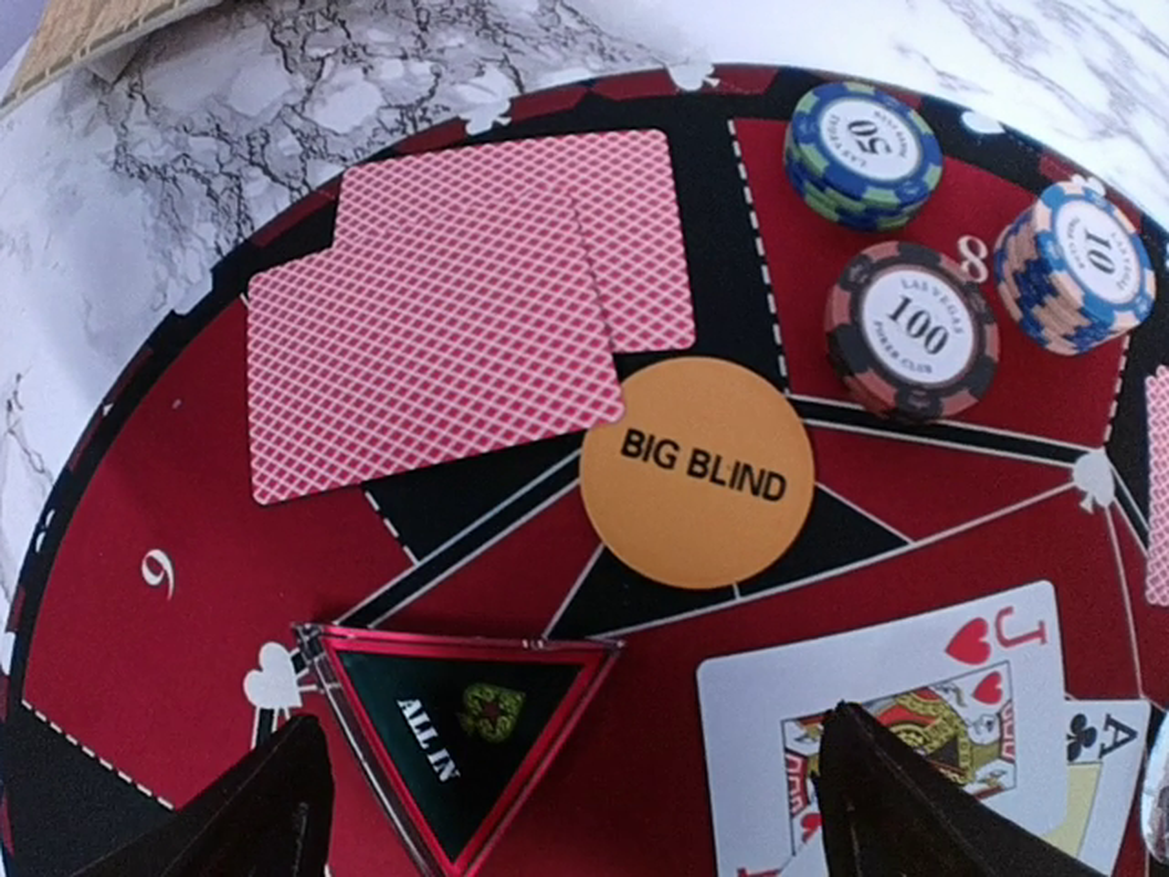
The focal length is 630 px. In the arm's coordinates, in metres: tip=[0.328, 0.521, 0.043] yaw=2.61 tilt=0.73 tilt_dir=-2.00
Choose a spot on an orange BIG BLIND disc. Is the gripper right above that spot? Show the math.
Orange BIG BLIND disc: pixel (696, 472)
Going straight down, the gripper lands at: (585, 728)
Gap right in the picture ≈ 0.023 m
Gap up in the picture ≈ 0.051 m
Picture right, in the arm's axes = (cos(yaw), sin(yaw)) = (cos(2.61), sin(2.61)) = (-0.862, 0.507)
Picture up, in the arm's axes = (-sin(yaw), cos(yaw)) = (-0.507, -0.862)
Move = gap right · picture right + gap up · picture up = 0.023 · (-0.862, 0.507) + 0.051 · (-0.507, -0.862) = (-0.046, -0.032) m
Goal = tip + move = (0.328, 0.521) + (-0.046, -0.032) = (0.282, 0.489) m
Distance to move = √((-0.046)² + (-0.032)²) = 0.056 m
Lined up (within 0.02 m)? 0.056 ≥ 0.02, so no
